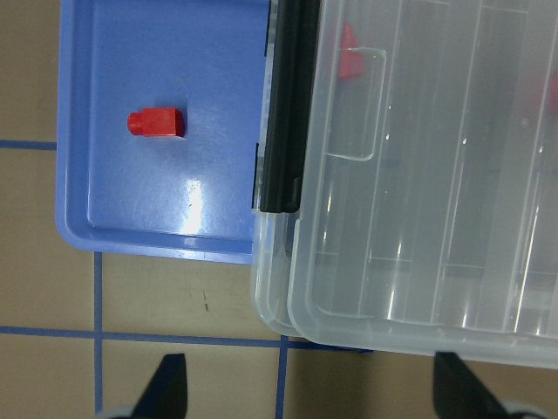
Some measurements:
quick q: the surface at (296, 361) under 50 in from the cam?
Yes.
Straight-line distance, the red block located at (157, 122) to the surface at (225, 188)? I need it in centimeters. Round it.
Looks like 11 cm.
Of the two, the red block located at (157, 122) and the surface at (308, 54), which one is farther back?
I think the red block located at (157, 122).
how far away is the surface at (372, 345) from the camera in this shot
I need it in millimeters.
I'd say 330 mm.
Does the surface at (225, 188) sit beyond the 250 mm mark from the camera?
Yes.
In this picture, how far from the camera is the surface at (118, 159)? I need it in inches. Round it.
I'd say 19 in.
